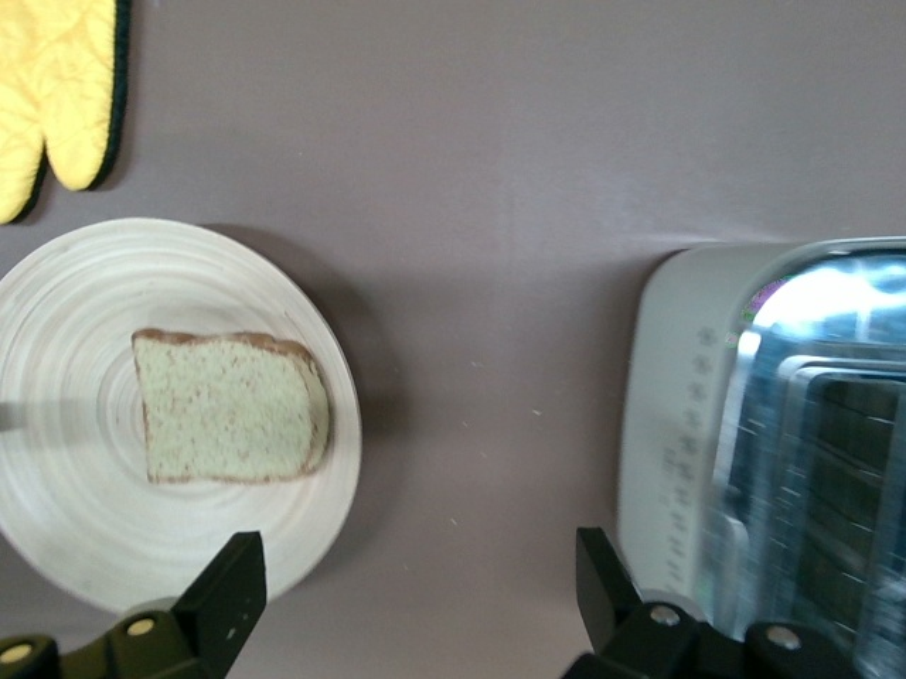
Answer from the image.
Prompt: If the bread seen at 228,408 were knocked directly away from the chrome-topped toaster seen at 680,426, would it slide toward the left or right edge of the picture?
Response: left

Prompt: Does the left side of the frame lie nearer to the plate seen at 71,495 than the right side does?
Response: yes

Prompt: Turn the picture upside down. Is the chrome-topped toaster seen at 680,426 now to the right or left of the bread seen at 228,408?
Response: left

